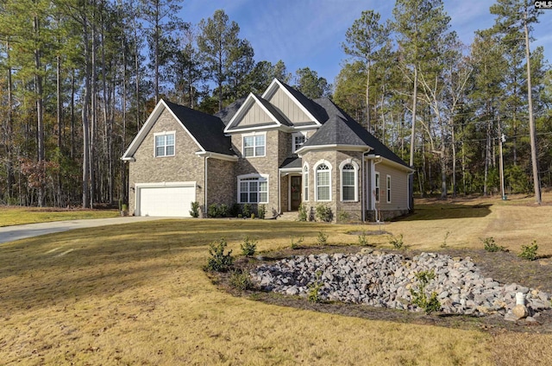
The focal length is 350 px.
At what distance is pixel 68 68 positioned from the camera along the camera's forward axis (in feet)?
106

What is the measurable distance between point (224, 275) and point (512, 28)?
2968 centimetres

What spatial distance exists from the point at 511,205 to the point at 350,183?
15.0 metres

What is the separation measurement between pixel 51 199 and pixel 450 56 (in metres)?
42.9

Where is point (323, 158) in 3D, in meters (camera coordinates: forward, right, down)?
(17.80, 2.41, -1.26)

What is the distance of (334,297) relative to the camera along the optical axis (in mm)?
6496

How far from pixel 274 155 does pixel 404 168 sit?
370 inches

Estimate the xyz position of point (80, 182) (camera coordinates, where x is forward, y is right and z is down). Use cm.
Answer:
(3478, -1955, -4)

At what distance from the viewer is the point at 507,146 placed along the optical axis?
4003cm

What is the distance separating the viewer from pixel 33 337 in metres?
4.43

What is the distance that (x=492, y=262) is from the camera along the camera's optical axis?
780 cm

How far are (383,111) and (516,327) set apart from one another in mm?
39467

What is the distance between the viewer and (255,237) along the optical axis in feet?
38.3

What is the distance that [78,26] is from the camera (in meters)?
28.1

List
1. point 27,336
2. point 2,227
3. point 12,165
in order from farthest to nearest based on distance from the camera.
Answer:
point 12,165, point 2,227, point 27,336

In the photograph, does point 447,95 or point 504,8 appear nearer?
point 504,8

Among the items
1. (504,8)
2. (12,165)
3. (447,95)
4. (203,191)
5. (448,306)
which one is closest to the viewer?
(448,306)

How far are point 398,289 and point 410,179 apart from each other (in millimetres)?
22526

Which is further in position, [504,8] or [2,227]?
[504,8]

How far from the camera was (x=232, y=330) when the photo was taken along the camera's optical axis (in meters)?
4.40

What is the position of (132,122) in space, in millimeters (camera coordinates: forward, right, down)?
(42500, -17561, -7436)

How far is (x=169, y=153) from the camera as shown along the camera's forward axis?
22.3 meters

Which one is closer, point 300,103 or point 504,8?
point 300,103
